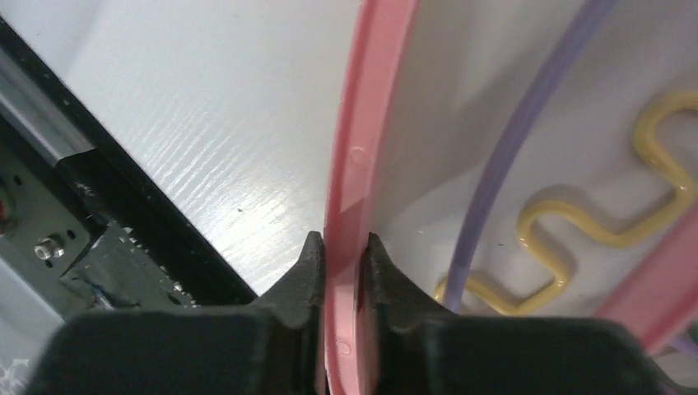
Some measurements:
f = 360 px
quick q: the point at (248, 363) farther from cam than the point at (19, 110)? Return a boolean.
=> false
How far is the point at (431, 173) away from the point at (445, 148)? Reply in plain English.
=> Close to 0.4 in.
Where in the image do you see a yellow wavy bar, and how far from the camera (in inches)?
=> (593, 222), 4.9 in
